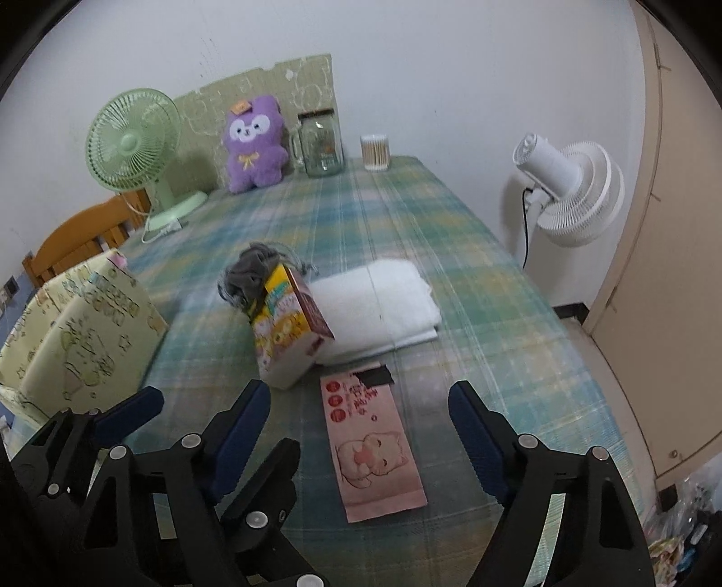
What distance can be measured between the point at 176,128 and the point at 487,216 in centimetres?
80.4

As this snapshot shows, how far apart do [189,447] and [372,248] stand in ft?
0.82

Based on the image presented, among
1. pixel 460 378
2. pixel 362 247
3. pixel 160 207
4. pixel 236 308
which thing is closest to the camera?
pixel 460 378

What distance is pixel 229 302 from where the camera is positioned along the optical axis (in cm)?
24.5

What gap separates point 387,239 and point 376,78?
464 mm

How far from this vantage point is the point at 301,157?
22.04 inches

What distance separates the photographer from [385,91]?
1.563 ft

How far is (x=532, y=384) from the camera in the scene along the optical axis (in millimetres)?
150

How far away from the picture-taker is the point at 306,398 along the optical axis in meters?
0.17

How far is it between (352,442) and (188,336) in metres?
0.18

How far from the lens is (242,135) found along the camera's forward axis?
45.1 cm

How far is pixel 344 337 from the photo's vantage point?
175mm

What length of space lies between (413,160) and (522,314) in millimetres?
492

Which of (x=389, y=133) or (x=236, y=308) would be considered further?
(x=389, y=133)

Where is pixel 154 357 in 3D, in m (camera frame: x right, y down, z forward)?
(-0.188, 0.042, 0.202)

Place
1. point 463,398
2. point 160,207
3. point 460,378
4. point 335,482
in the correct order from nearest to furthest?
point 463,398
point 335,482
point 460,378
point 160,207

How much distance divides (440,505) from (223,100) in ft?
2.50

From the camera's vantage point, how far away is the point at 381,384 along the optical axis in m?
0.16

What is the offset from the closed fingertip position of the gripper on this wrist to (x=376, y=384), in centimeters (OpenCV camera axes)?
(0.9, 0.6, 3.1)

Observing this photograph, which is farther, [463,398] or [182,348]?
[182,348]

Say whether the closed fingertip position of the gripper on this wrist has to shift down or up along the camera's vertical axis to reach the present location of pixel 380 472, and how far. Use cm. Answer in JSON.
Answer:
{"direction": "down", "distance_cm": 4.3}

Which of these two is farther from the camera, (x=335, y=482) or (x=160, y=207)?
(x=160, y=207)

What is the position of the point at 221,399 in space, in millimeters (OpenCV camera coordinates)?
(-95, 61, 170)

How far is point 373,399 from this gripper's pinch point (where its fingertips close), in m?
0.03

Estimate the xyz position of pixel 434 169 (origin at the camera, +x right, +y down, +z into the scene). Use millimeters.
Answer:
(190, -355, 612)

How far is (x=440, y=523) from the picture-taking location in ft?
0.34

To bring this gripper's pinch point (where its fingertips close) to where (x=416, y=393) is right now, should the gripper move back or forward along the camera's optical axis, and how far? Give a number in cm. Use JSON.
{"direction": "forward", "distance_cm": 3.2}
